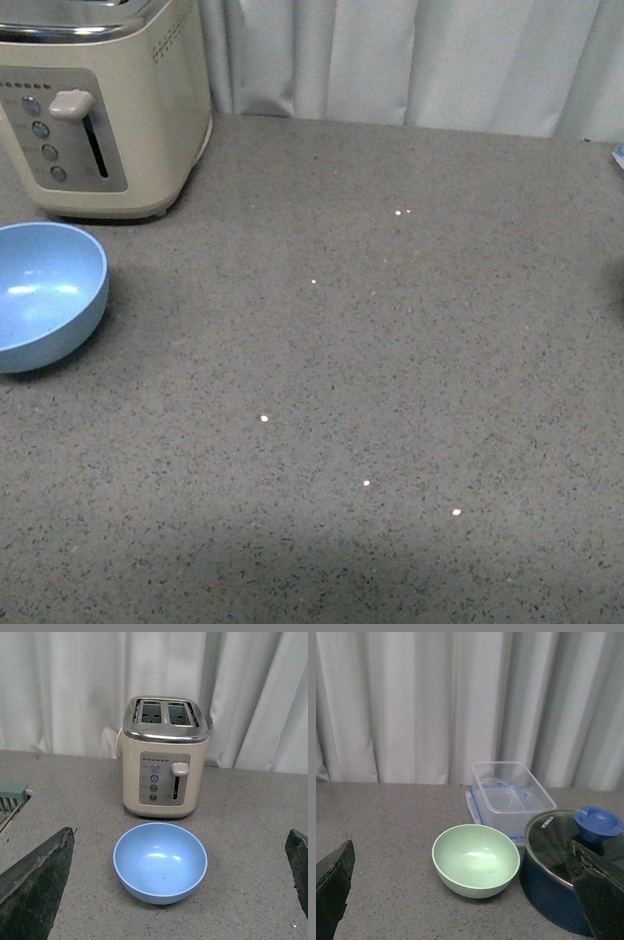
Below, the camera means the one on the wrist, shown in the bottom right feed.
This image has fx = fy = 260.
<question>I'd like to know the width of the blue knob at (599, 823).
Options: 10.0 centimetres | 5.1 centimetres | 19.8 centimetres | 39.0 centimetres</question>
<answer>5.1 centimetres</answer>
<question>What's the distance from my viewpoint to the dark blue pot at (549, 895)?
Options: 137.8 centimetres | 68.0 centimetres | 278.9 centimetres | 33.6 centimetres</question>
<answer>33.6 centimetres</answer>
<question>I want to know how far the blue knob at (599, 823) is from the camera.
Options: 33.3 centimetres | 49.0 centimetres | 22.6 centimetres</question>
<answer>33.3 centimetres</answer>
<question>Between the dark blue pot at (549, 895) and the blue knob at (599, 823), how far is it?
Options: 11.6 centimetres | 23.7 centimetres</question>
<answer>11.6 centimetres</answer>
